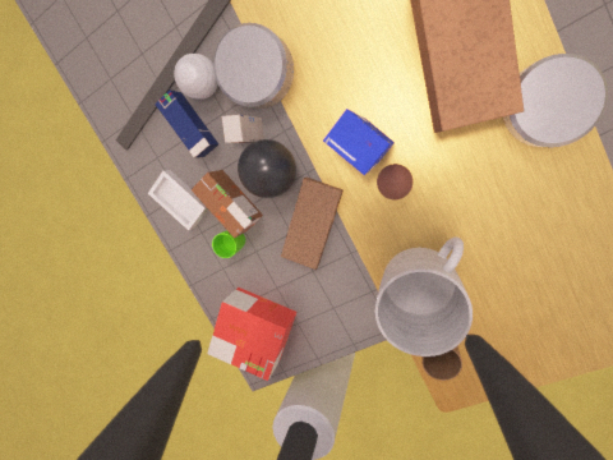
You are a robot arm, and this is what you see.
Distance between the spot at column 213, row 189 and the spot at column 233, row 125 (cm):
8.6
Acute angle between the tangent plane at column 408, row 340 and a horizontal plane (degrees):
89
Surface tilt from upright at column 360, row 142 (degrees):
90
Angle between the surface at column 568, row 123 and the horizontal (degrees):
0
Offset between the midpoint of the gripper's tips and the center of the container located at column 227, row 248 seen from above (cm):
20.5
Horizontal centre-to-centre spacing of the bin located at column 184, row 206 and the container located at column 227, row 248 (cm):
8.9
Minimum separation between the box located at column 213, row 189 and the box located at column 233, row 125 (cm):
5.0
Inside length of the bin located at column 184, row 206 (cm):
6.2
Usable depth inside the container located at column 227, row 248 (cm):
2.4
